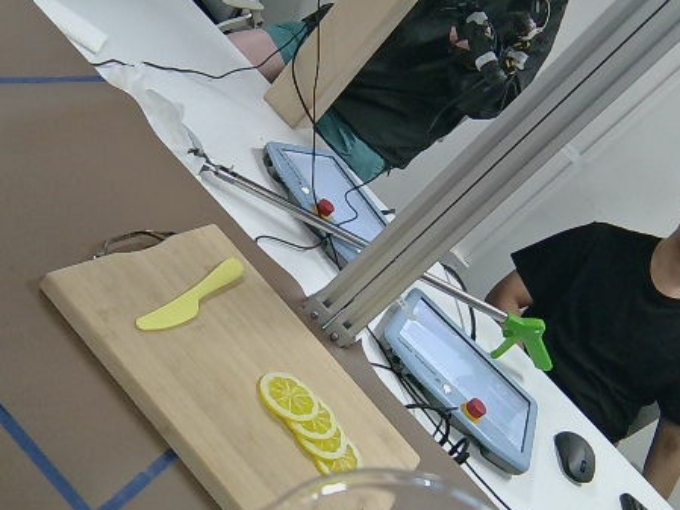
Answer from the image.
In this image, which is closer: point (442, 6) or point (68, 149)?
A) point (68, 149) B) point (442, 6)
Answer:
A
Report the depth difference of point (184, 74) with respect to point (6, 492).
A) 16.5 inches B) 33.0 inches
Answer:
B
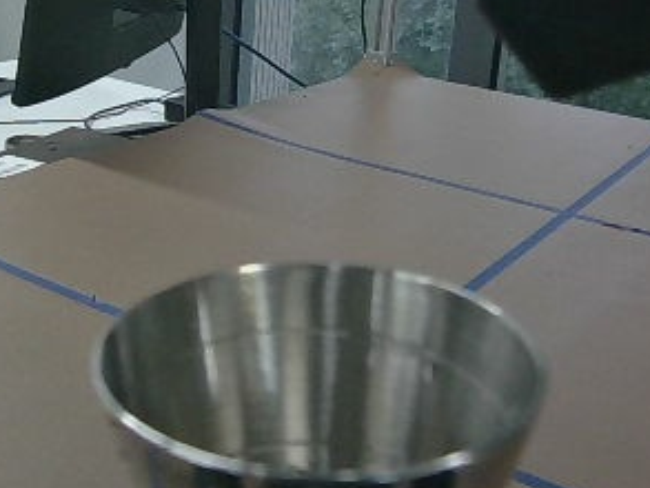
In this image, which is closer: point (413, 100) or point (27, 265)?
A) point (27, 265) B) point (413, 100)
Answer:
A
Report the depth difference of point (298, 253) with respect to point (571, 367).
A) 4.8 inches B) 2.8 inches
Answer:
A
